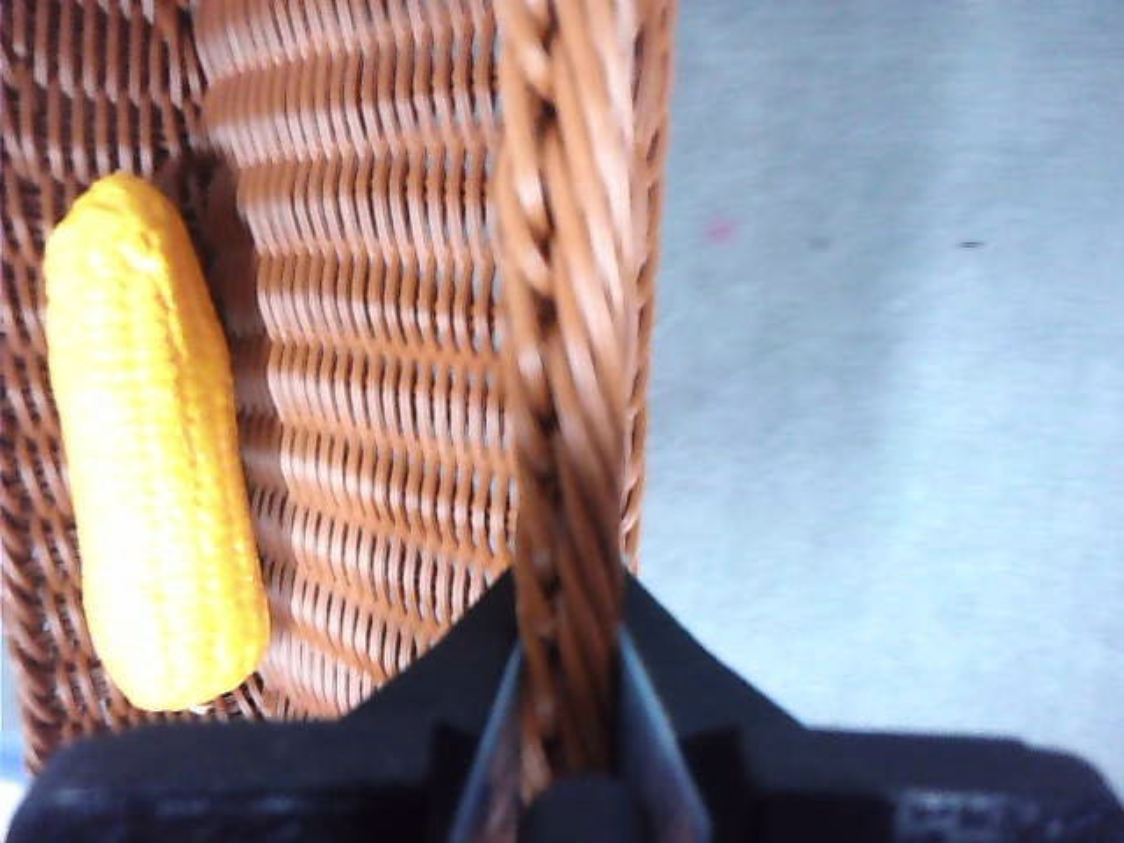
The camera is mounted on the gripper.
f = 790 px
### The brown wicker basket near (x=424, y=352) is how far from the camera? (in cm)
Roughly 17.8 cm

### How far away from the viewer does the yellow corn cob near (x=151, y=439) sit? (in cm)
Roughly 19.4 cm

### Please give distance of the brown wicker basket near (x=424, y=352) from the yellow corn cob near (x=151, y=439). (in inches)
Roughly 2.9 in

